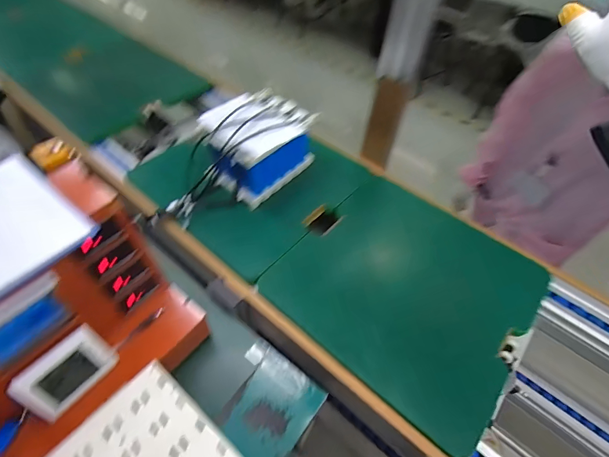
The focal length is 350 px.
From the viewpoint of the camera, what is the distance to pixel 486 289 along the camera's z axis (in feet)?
2.689

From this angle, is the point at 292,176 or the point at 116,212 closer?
the point at 116,212

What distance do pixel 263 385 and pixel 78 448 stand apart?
29.8 centimetres

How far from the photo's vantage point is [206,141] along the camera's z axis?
0.813 metres

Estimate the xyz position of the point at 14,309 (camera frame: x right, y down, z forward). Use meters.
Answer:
(-0.387, 0.108, 0.467)

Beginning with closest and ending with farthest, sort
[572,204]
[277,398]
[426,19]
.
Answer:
1. [277,398]
2. [426,19]
3. [572,204]

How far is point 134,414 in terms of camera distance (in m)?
0.479

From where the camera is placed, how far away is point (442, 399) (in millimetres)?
775

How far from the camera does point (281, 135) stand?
2.750 feet

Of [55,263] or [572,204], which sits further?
[572,204]

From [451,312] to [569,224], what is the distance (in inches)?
14.29

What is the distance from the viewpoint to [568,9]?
13.91 inches

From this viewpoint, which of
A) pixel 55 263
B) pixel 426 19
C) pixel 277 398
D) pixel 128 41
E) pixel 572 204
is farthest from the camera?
pixel 128 41

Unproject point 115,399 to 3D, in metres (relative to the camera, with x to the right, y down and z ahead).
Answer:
(-0.266, 0.240, 0.491)

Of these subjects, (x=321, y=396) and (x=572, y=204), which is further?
(x=572, y=204)

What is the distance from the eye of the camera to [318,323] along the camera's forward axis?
34.36 inches

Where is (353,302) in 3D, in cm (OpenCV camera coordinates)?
(12.5, 18.9, 89.4)

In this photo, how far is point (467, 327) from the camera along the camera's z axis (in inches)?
32.21

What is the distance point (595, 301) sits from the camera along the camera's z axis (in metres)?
0.786

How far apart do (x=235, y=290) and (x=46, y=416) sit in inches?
14.08

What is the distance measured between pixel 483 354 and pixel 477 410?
0.118 metres

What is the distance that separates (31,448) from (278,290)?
0.511 meters

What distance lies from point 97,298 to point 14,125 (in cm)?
130.7
